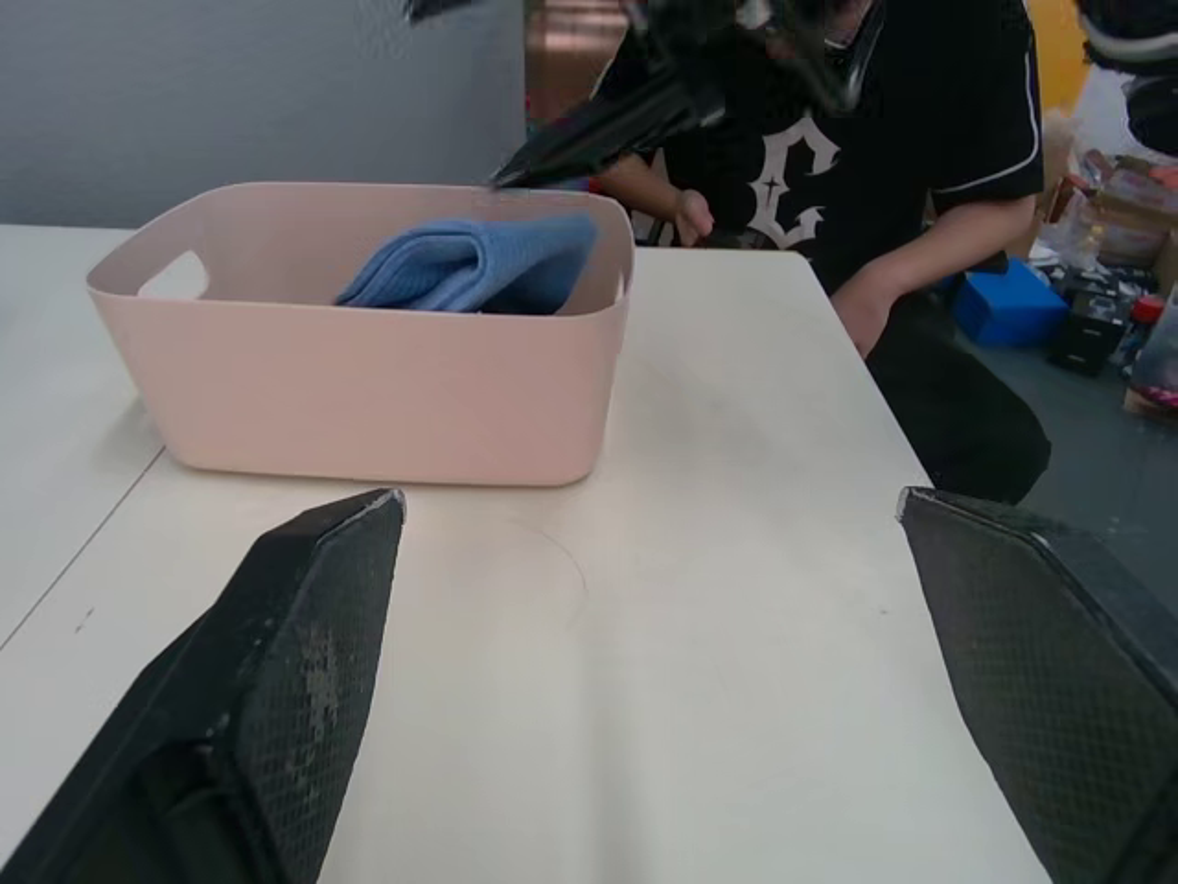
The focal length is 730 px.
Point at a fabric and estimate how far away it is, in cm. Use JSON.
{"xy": [448, 266], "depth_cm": 31.2}
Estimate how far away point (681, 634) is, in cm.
27.9
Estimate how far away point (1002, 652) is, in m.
0.077
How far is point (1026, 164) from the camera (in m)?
0.835
